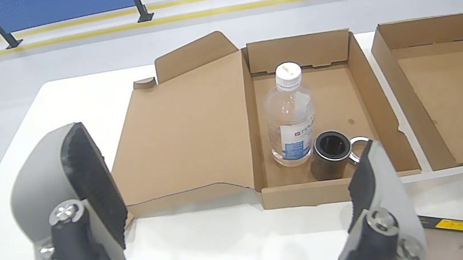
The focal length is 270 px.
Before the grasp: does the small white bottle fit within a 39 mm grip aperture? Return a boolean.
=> false
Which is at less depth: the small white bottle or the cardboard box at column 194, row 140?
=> the small white bottle
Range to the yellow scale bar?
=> ~341 mm
